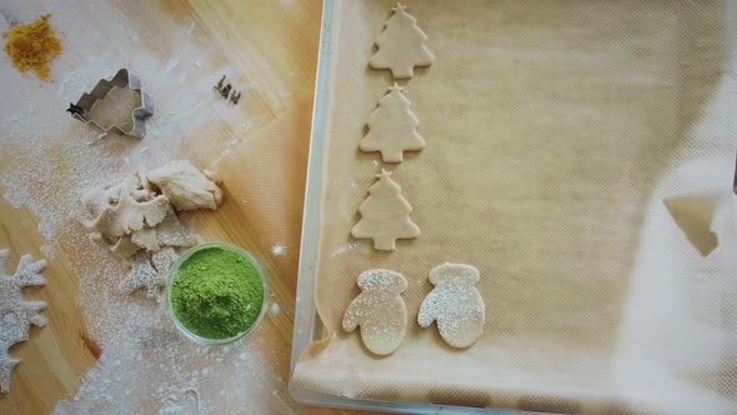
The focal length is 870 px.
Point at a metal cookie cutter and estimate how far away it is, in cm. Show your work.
Location: (104, 91)
Opposite edges: (69, 104), (153, 106)
Size in the image = √((153 − 69)² + (106 − 104)²) = 84 px
Physical size ≈ 6.9 cm
Depth = focal length × physical size ÷ size in the image = 870 × 6.9 ÷ 84 = 71.5 cm
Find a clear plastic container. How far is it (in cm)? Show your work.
Location: (174, 276)
Opposite edges: (204, 345), (226, 243)
Size in the image = √((226 − 204)² + (345 − 243)²) = 104 px
Physical size ≈ 8.0 cm
Depth = focal length × physical size ÷ size in the image = 870 × 8.0 ÷ 104 = 66.9 cm
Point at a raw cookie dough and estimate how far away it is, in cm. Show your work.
Location: (148, 220)
Opposite edges: (111, 253), (210, 171)
Size in the image = √((210 − 111)² + (253 − 171)²) = 129 px
Physical size ≈ 10.1 cm
Depth = focal length × physical size ÷ size in the image = 870 × 10.1 ÷ 129 = 68.1 cm
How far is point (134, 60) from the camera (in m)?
0.726
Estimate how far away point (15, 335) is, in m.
0.702
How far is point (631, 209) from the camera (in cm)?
65.3
